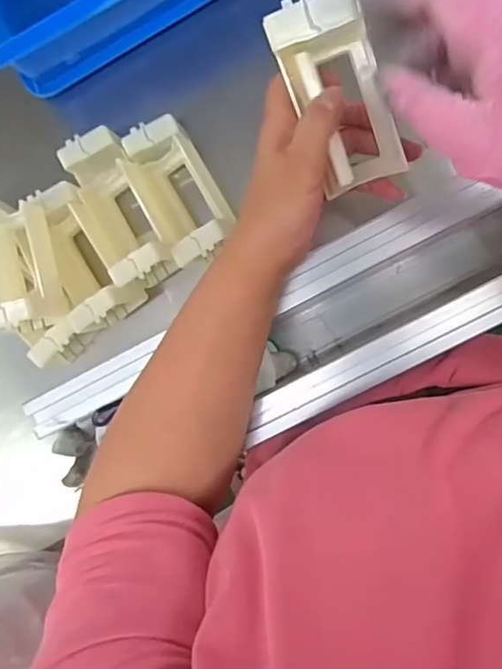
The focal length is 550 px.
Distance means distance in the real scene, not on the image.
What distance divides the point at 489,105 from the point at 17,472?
677mm

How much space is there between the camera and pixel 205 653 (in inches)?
8.29

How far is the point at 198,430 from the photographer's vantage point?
32.2 cm

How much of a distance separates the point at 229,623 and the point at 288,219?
0.637 ft

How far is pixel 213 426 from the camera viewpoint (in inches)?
12.94

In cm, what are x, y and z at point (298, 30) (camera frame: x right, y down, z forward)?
(2.5, -15.4, 27.6)

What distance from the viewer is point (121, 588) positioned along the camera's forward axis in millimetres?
254

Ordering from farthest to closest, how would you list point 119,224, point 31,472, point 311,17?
point 31,472, point 119,224, point 311,17

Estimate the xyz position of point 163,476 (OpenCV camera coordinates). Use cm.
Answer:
(-4.9, 8.1, 32.4)

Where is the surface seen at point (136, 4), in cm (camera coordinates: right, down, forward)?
(-10.4, -30.2, 51.0)

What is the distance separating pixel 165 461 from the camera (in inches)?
12.71

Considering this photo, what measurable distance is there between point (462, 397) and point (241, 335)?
129mm

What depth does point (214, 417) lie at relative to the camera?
12.92 inches

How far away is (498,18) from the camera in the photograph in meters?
0.214

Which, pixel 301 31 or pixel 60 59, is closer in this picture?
pixel 301 31

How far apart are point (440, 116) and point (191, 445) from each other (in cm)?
21.6

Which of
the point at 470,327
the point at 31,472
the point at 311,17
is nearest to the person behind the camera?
the point at 311,17

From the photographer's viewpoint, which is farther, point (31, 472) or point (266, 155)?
point (31, 472)

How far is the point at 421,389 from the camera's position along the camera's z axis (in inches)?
14.56

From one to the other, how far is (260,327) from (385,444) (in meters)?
0.108

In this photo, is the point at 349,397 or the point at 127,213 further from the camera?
the point at 127,213

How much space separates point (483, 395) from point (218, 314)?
0.501 ft

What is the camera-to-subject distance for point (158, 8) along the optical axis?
519mm
